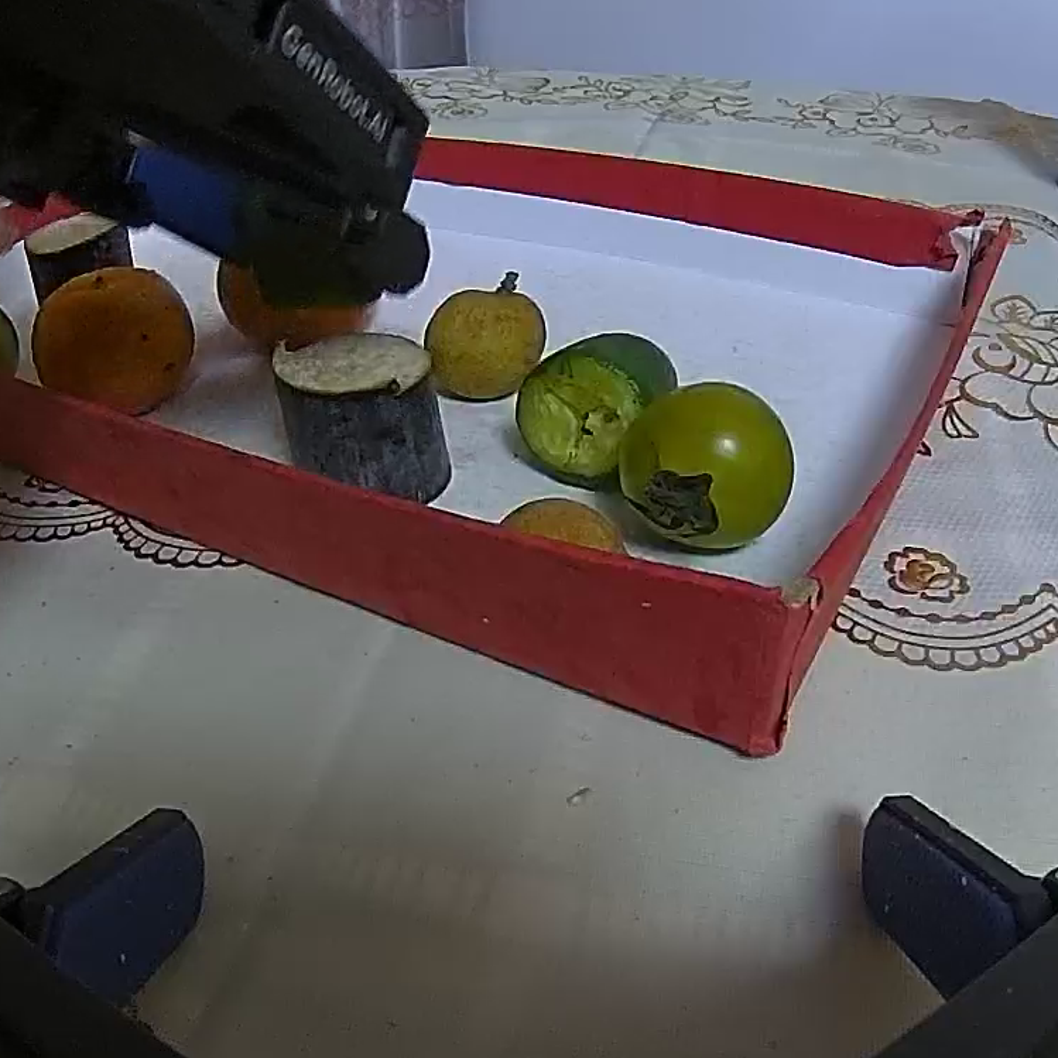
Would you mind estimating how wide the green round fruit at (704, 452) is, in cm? roughly 3.3 cm
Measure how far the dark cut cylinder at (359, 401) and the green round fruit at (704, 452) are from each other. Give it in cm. It comes to 6.9 cm.
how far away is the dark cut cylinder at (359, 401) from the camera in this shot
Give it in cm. I'd estimate 20.9 cm.
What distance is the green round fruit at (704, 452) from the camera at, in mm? It's about 196 mm away.
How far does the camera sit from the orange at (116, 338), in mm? The depth is 248 mm.
